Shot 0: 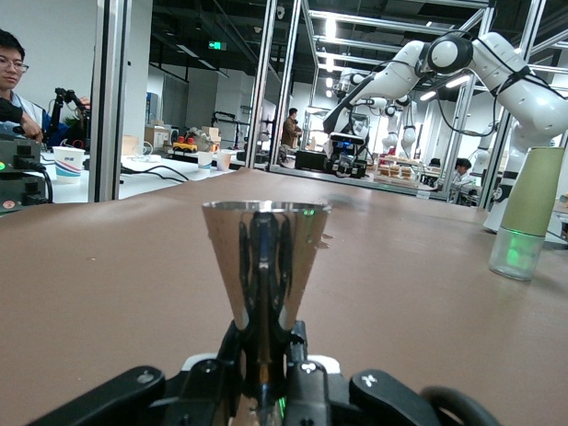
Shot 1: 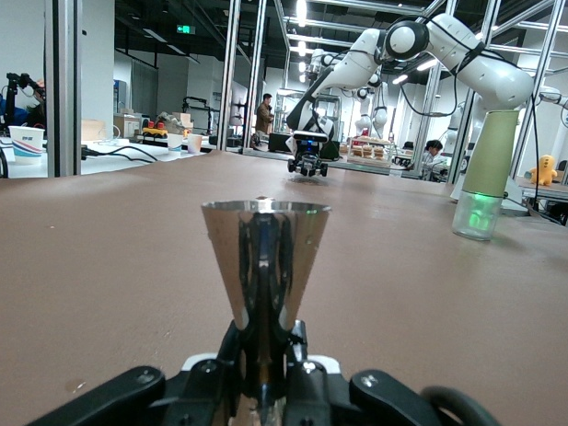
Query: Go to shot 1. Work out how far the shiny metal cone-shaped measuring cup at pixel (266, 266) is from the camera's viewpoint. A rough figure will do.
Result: about 106 mm
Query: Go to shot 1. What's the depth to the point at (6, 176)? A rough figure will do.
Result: about 582 mm
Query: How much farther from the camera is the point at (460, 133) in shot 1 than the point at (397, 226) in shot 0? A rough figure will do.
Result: 758 mm
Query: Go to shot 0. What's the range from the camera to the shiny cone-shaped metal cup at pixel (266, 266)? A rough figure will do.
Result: about 104 mm
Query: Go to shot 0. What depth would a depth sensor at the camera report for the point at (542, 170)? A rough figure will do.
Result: about 592 mm
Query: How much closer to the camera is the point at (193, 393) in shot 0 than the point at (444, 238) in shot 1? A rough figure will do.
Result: 535 mm
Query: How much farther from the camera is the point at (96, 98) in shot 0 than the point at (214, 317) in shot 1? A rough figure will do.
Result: 327 mm
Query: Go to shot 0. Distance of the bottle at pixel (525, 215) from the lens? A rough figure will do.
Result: about 608 mm
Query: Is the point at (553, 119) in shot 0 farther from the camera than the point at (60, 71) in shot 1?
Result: yes
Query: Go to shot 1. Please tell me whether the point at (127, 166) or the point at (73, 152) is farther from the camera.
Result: the point at (127, 166)
